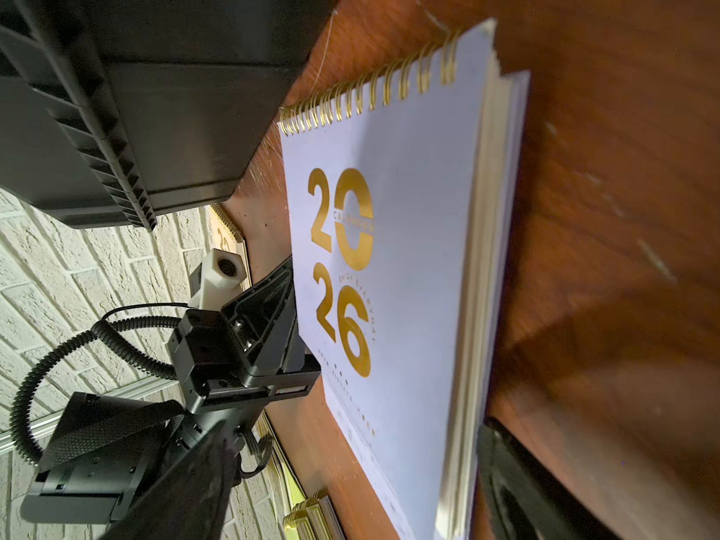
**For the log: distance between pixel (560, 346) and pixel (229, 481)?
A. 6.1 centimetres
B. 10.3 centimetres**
B. 10.3 centimetres

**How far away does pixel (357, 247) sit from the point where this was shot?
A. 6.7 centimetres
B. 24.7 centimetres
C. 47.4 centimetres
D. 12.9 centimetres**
D. 12.9 centimetres

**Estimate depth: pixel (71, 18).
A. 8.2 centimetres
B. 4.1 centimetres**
A. 8.2 centimetres

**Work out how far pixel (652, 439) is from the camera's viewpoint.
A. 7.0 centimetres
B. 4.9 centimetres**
A. 7.0 centimetres

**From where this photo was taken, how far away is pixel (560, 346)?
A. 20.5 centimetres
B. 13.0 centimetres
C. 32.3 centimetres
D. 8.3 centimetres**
D. 8.3 centimetres

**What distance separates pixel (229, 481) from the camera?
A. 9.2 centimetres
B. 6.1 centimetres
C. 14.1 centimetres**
A. 9.2 centimetres

